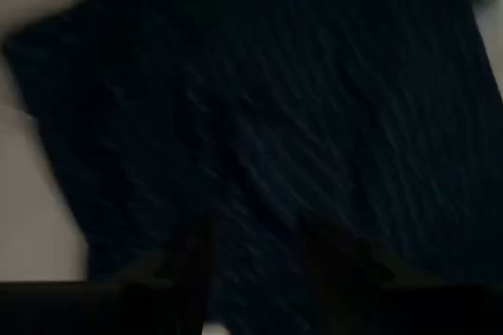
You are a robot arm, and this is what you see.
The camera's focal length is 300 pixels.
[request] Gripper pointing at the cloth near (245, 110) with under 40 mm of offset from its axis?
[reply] Yes
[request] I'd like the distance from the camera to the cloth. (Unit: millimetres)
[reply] 255 mm
